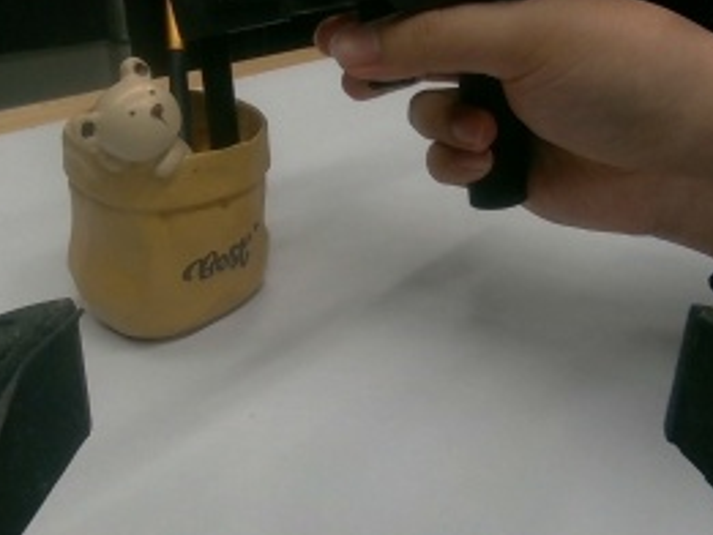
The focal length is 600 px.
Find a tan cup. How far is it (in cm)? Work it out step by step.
Position in the image: (170, 233)
Edge pixels: (72, 221), (263, 211)
Span in the image = sqrt((263 - 72)**2 + (221 - 211)**2) = 191 px
Physical span ~ 7.3 cm
Depth = focal length * physical span / span in the image = 600 * 7.3 / 191 = 22.9 cm
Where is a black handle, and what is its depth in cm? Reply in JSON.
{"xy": [498, 189], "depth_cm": 23.5}
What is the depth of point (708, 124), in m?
0.179
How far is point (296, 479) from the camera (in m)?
0.194
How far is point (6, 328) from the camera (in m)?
0.077
